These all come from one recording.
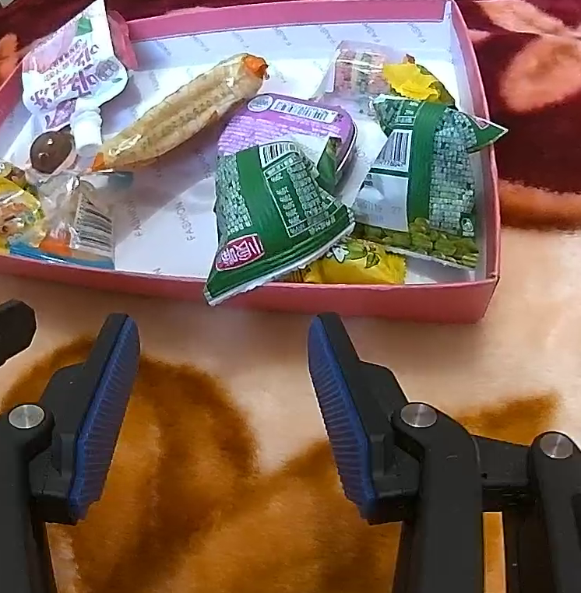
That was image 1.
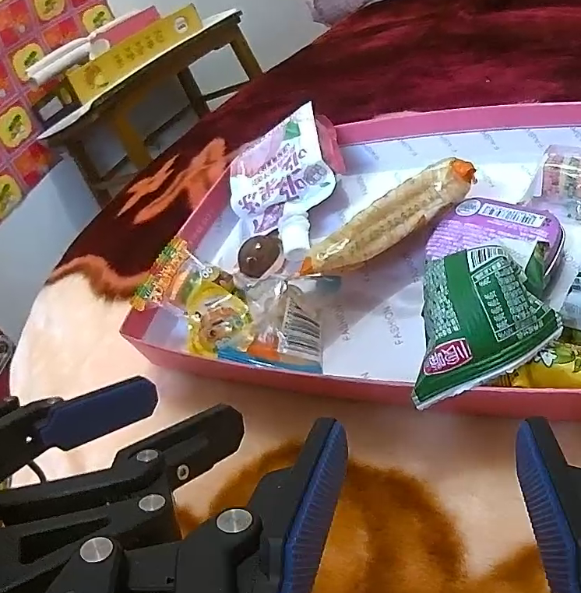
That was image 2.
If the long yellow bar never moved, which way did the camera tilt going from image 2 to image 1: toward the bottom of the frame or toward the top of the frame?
toward the bottom of the frame

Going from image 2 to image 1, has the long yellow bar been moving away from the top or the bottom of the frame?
the bottom

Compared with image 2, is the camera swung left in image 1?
no

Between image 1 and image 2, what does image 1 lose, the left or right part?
left

